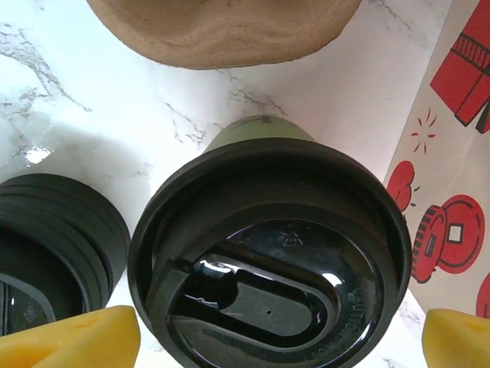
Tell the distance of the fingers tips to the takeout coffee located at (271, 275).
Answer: 1.5 cm
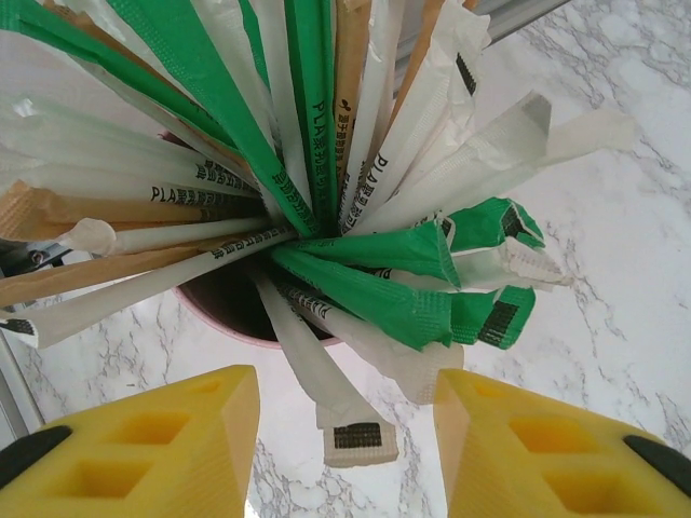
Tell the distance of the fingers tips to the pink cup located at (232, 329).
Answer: 6.3 cm
